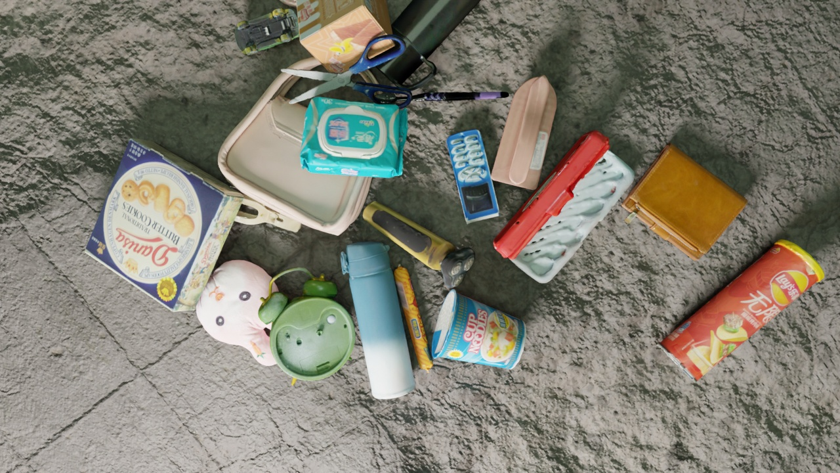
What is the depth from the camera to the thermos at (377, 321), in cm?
84.7
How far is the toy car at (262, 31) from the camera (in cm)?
81.9
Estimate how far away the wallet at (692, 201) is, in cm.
81.4
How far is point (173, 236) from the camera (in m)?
0.811
